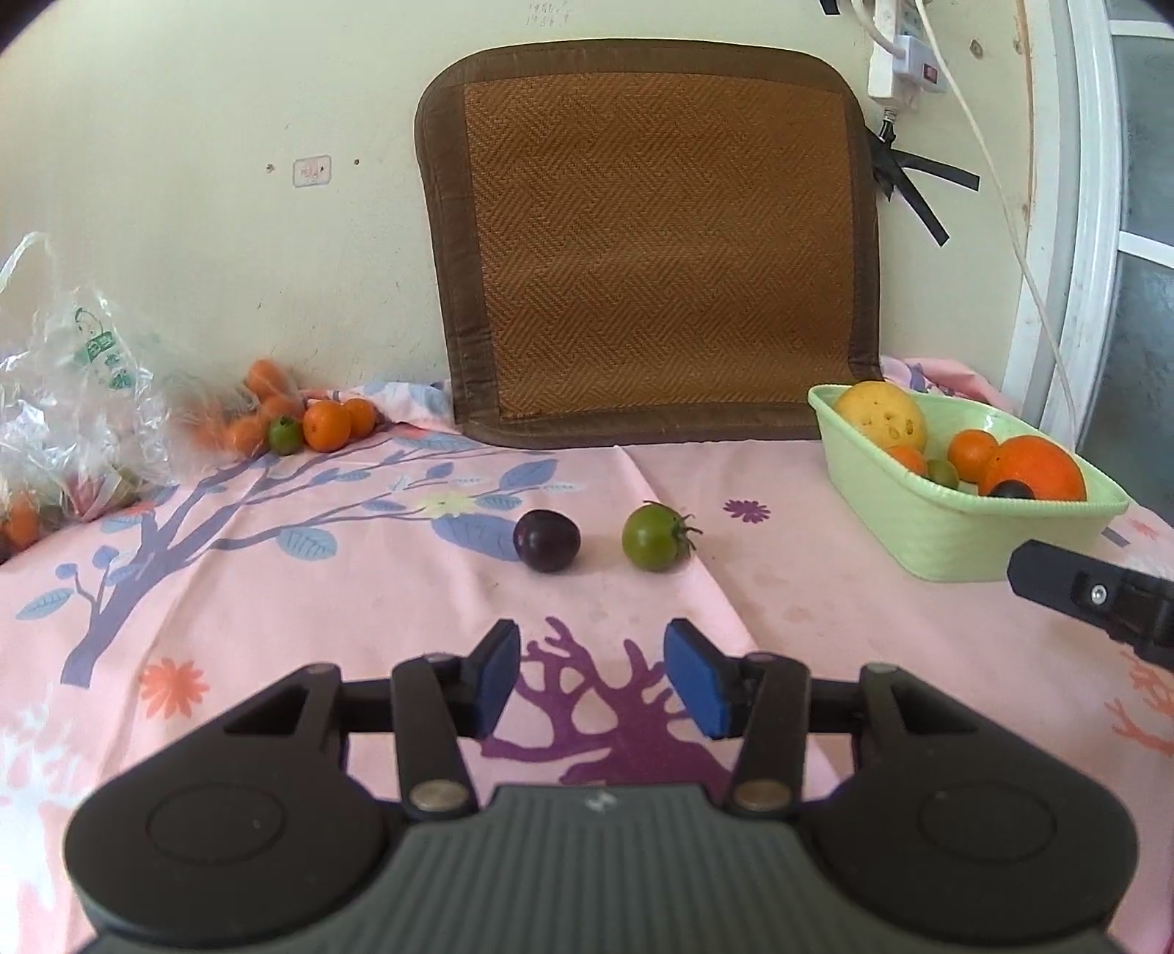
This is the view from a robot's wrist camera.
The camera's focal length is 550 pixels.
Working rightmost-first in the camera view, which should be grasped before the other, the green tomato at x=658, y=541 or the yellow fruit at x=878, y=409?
The yellow fruit.
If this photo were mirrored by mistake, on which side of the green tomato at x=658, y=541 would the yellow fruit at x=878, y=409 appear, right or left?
Left.
